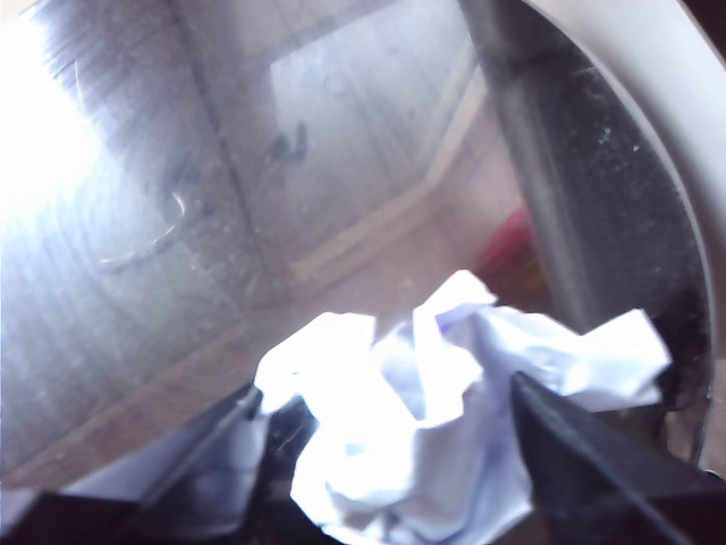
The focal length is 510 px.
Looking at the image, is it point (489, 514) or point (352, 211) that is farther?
point (352, 211)

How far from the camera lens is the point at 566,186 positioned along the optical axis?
0.20 metres

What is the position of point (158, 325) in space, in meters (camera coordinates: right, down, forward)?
(-0.072, 0.014, 0.171)

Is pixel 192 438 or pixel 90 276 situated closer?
pixel 192 438

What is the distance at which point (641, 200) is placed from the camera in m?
0.20

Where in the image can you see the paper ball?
(444,420)

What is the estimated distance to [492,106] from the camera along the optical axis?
0.21 m

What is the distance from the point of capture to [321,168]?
0.627 ft

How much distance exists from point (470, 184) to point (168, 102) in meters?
0.12

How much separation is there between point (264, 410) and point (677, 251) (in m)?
0.17

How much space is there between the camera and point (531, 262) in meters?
0.19

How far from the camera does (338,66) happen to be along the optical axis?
20.3 cm

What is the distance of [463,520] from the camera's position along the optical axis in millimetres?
116

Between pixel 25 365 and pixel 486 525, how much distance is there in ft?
0.48

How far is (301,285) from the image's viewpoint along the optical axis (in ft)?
0.59

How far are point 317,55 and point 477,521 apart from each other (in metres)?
0.17

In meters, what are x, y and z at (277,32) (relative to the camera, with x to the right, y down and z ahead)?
(-0.039, -0.099, 0.204)
